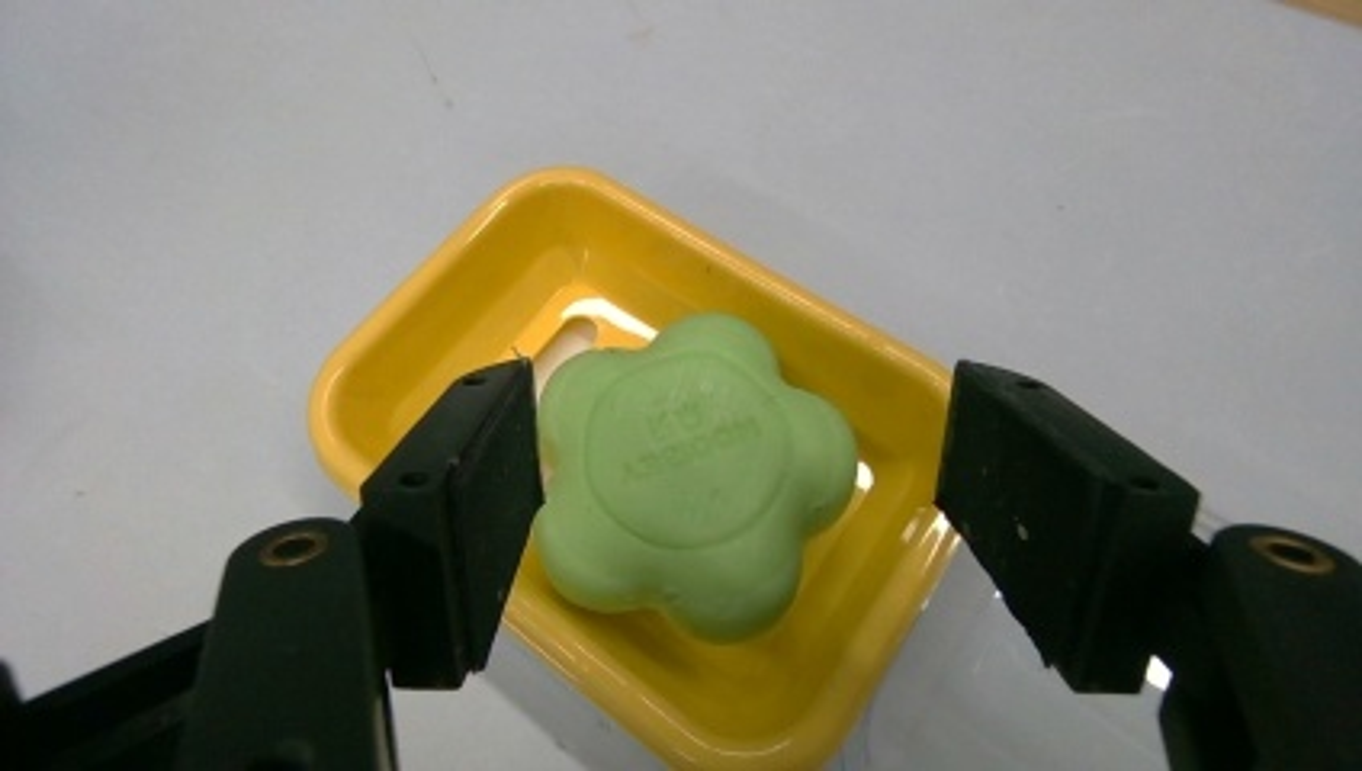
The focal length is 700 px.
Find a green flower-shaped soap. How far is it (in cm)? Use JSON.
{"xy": [701, 457], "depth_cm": 12.8}
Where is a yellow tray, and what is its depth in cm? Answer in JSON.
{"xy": [570, 265], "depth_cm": 18.6}
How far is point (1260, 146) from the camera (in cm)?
21.0
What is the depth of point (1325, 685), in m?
0.051
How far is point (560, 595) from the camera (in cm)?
13.2
